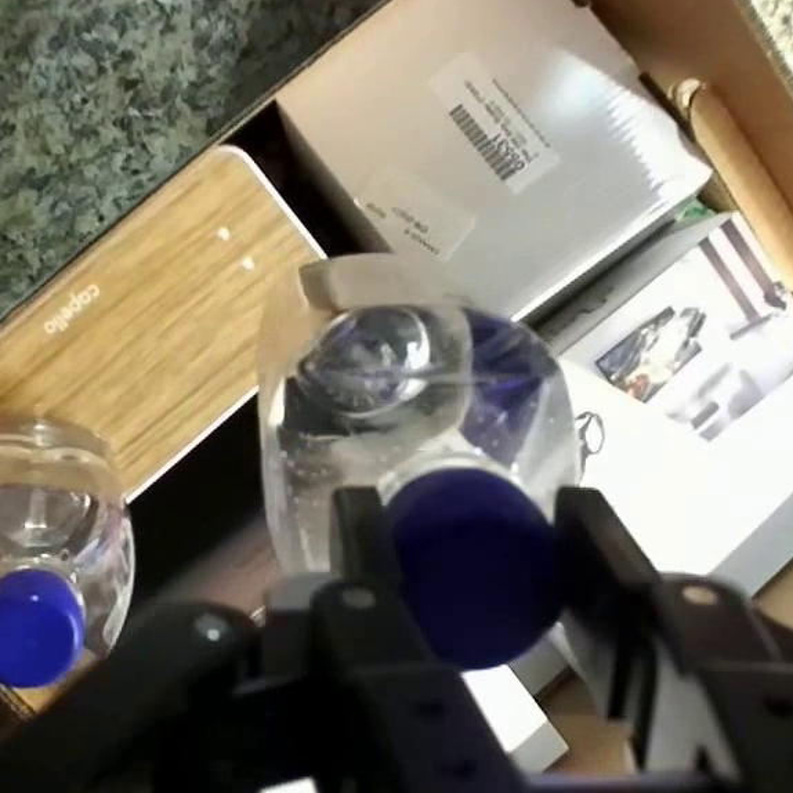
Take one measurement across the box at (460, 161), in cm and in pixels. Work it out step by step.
Actual size ≈ 14.0 cm
Edge pixels: (358, 236), (619, 46)
Apparent size = sqrt((619 - 358)^2 + (236 - 46)^2) = 323 px
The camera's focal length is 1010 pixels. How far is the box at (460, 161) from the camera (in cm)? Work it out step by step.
Distance = focal length * actual size / apparent size = 1010 * 14.0 / 323 = 43.8 cm
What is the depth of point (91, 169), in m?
0.59
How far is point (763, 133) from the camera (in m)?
0.44
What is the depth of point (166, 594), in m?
0.54
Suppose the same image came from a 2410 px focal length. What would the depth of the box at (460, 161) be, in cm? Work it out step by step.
Distance = focal length * actual size / apparent size = 2410 * 14.0 / 323 = 104.5 cm
